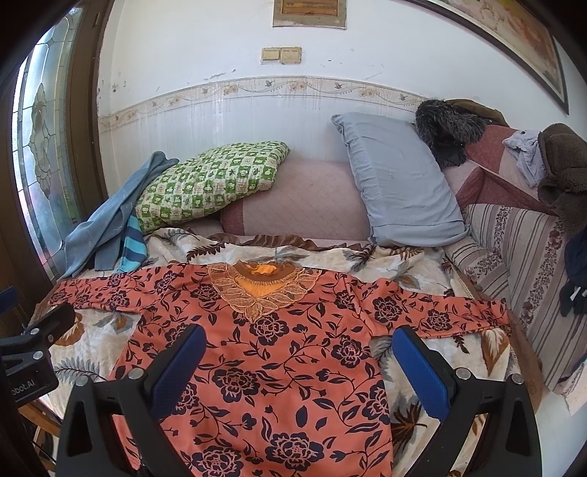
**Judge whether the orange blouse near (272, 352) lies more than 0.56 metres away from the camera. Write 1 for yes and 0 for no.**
0

